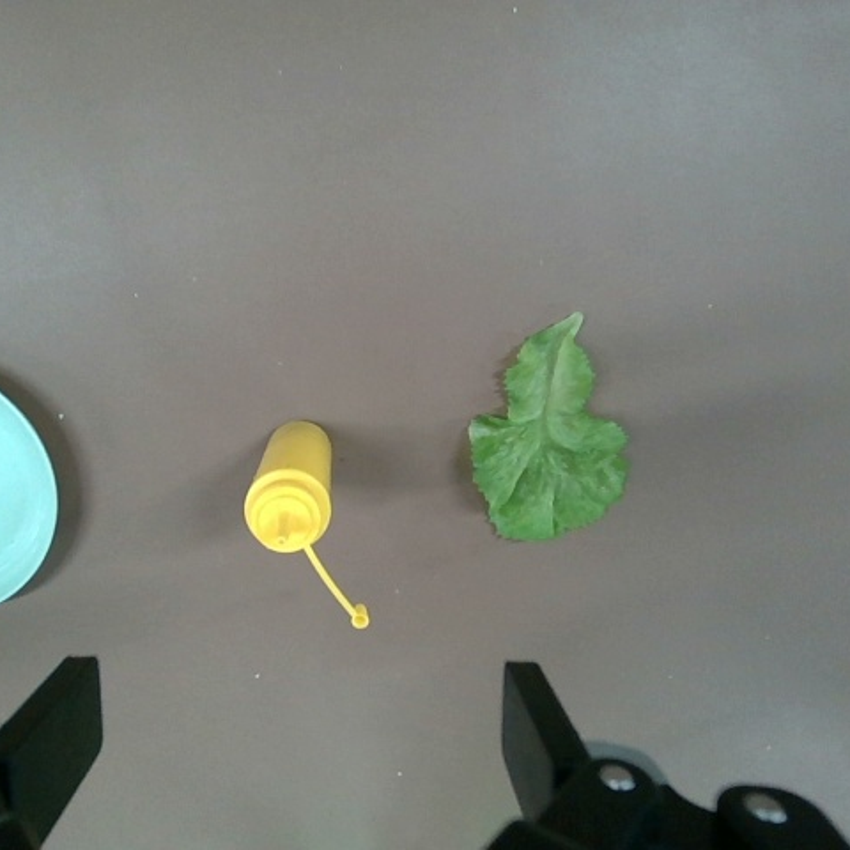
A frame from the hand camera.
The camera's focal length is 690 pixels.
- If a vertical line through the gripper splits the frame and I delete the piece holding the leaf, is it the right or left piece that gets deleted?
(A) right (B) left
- A
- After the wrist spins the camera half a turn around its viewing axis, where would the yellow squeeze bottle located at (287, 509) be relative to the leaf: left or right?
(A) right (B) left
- A
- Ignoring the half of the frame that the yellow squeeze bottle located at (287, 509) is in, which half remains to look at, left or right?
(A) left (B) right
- B
